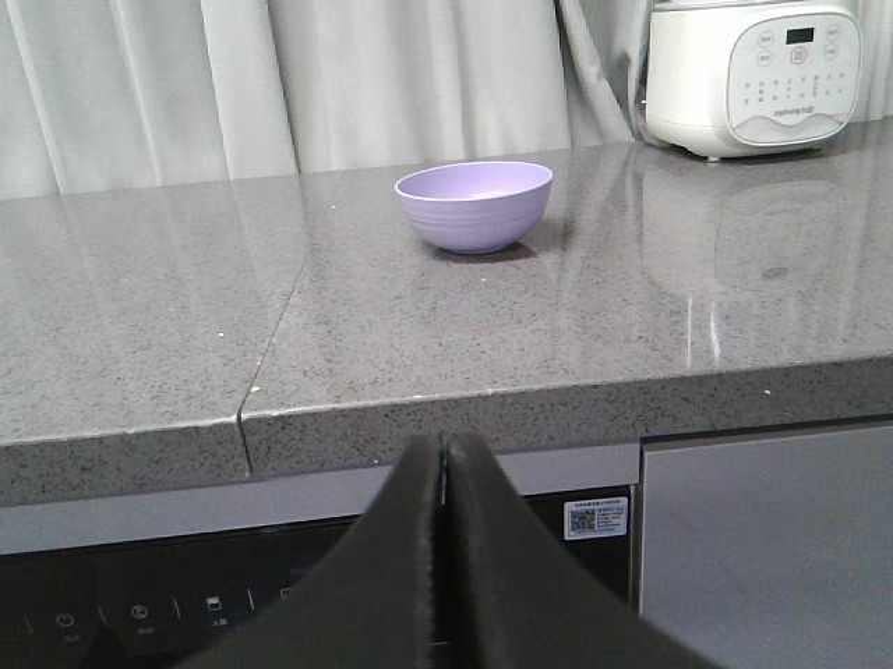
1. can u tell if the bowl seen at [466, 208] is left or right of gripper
right
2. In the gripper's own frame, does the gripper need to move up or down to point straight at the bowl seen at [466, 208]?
down
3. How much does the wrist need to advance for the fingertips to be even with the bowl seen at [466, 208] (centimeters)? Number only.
42.1
